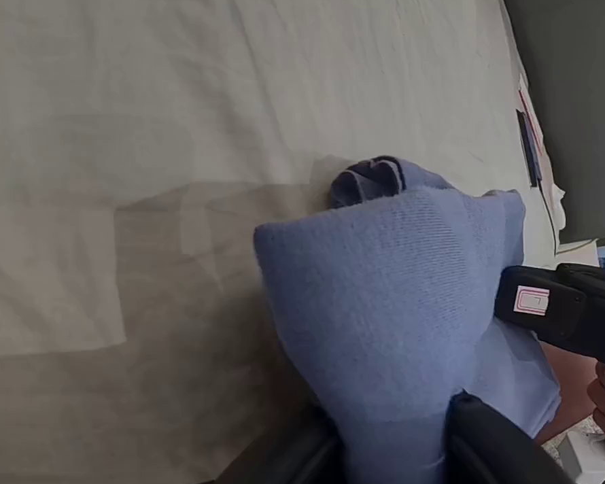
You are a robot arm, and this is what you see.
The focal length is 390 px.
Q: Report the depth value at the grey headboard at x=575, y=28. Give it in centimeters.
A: It's 81.4 centimeters away.
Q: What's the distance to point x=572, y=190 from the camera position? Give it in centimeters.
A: 91.5 centimeters.
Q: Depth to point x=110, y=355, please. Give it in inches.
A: Estimated at 3.2 inches.
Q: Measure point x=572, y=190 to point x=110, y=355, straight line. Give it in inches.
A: Approximately 46.3 inches.
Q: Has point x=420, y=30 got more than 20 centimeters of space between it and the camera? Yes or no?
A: yes
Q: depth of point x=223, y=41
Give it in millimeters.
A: It's about 116 millimeters away.
